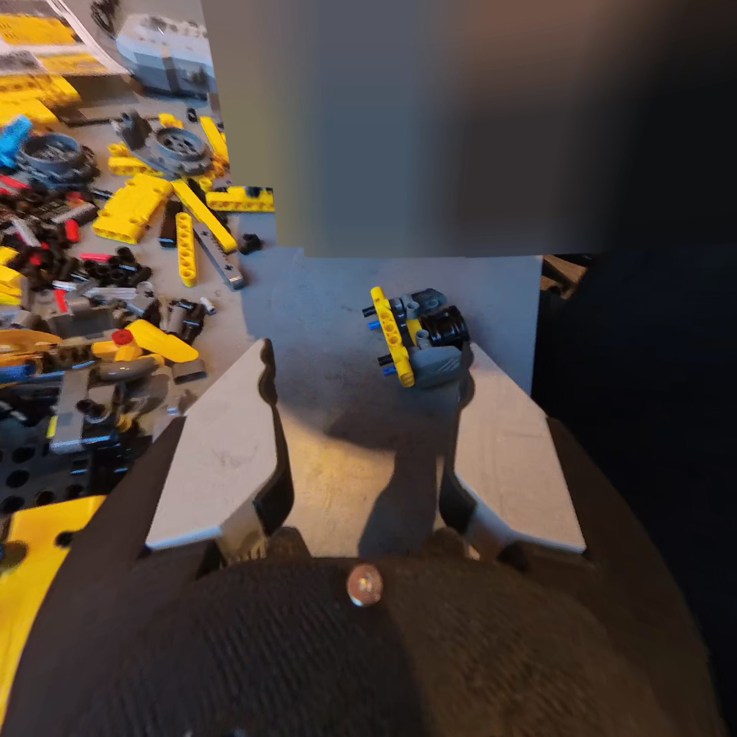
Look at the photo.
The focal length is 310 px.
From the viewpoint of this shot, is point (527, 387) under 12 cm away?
no
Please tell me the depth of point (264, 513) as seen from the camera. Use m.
about 0.069 m
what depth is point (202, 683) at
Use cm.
about 4.0 cm
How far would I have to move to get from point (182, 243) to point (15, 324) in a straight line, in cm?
about 9.1 cm
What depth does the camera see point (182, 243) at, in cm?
about 19.2 cm
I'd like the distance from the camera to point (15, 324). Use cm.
about 13.4 cm
